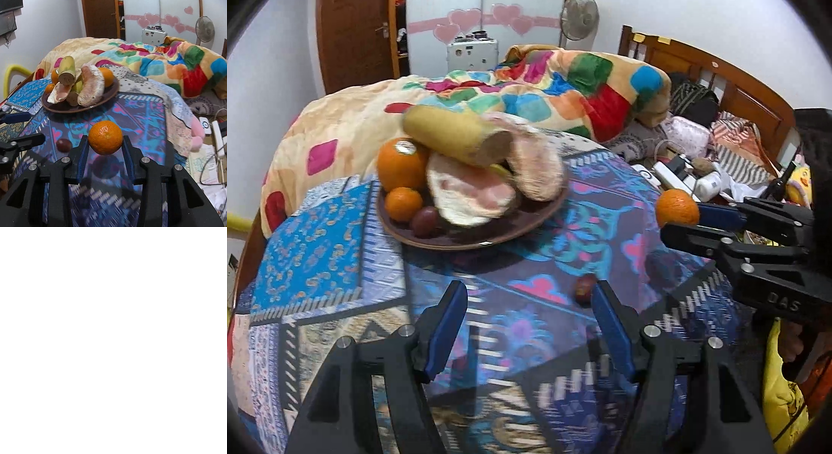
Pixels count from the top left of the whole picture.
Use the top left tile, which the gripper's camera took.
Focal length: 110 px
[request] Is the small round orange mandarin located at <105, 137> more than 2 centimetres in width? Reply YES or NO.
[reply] YES.
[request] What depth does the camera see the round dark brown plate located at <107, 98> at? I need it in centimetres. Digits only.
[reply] 20.8
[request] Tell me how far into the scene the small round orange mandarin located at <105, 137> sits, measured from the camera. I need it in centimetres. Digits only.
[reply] 10.4
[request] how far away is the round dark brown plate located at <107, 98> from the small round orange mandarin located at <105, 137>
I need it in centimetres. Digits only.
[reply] 11.6
